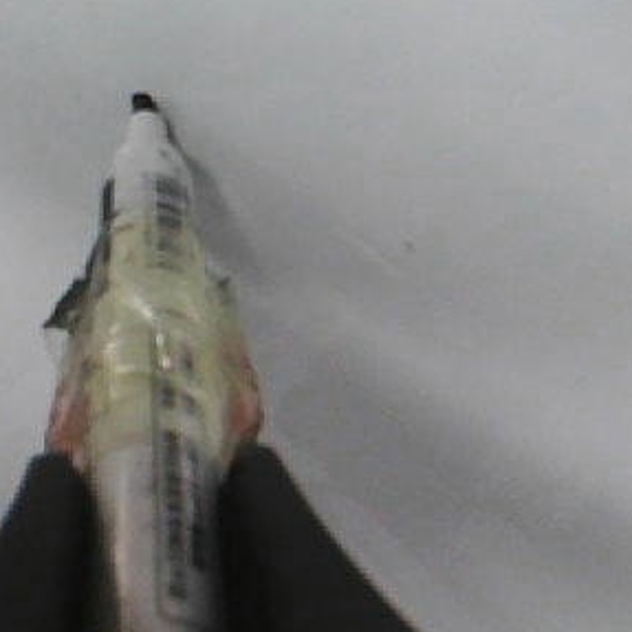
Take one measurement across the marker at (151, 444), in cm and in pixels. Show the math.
True span ≈ 2.2 cm
Edge pixels: (47, 444), (241, 444)
Span in the image = 241 - 47 = 194 px
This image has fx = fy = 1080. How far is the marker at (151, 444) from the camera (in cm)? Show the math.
Depth = focal length × true span / span in the image = 1080 × 2.2 / 194 = 12.2 cm
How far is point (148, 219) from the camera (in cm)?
14.6
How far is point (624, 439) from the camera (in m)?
0.157
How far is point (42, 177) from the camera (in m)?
0.197
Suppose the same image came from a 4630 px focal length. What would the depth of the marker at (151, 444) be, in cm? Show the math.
Depth = focal length × true span / span in the image = 4630 × 2.2 / 194 = 52.5 cm
